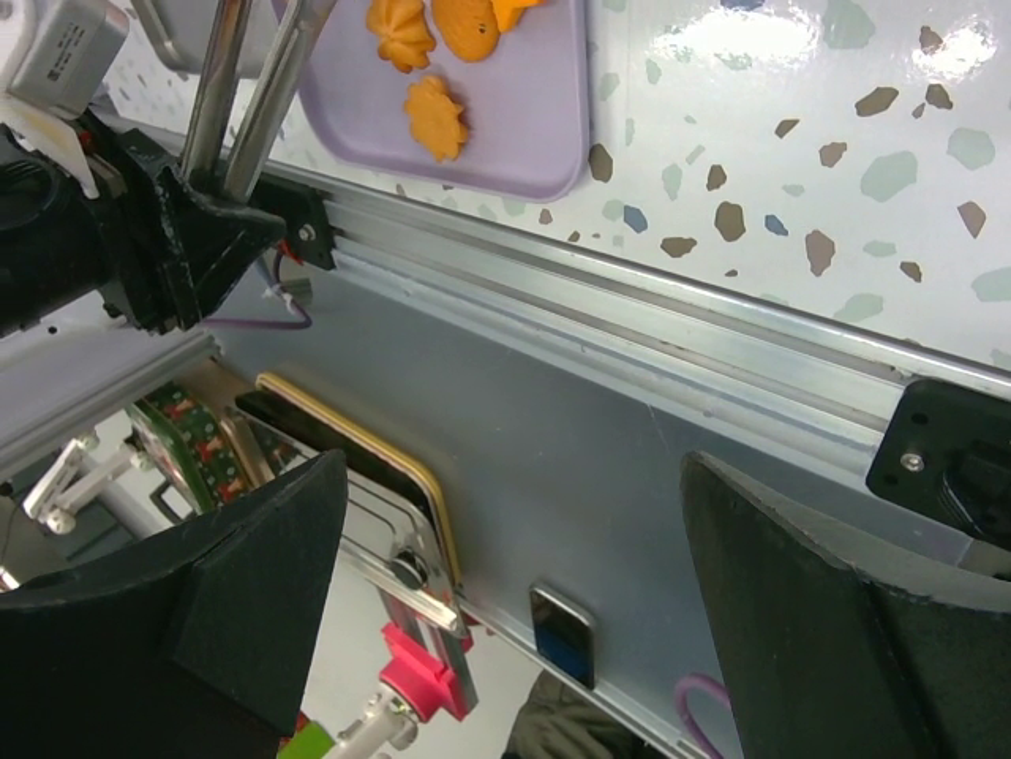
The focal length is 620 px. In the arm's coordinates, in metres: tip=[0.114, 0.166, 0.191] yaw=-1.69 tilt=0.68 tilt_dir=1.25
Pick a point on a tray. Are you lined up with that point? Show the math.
Tray: pixel (525, 98)
Going straight down, the gripper lands at: (793, 192)
Gap right in the picture ≈ -0.137 m
Gap up in the picture ≈ 0.011 m
Picture right, in the arm's axes = (cos(yaw), sin(yaw)) = (cos(-1.69), sin(-1.69)) = (-0.119, -0.993)
Picture up, in the arm's axes = (-sin(yaw), cos(yaw)) = (0.993, -0.119)
Move = gap right * picture right + gap up * picture up = -0.137 * (-0.119, -0.993) + 0.011 * (0.993, -0.119) = (0.027, 0.135) m
New position = tip + move = (0.114, 0.166) + (0.027, 0.135) = (0.141, 0.301) m
Distance to move = sqrt(0.027^2 + 0.135^2) = 0.138 m
Lined up (within 0.02 m)? 0.138 >= 0.02, so no
